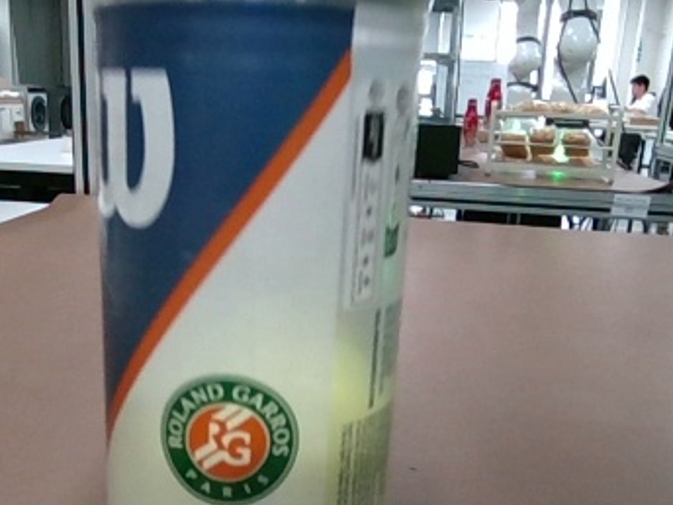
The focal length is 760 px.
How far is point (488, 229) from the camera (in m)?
1.12
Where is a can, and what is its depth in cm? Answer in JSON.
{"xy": [251, 341], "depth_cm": 15.8}
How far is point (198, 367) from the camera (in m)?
0.16
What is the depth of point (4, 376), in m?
0.51
